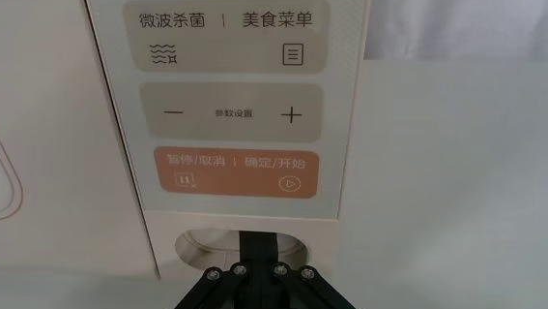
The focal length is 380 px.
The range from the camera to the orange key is 14 centimetres.
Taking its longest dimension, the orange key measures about 6 centimetres.
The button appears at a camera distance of 14 centimetres.
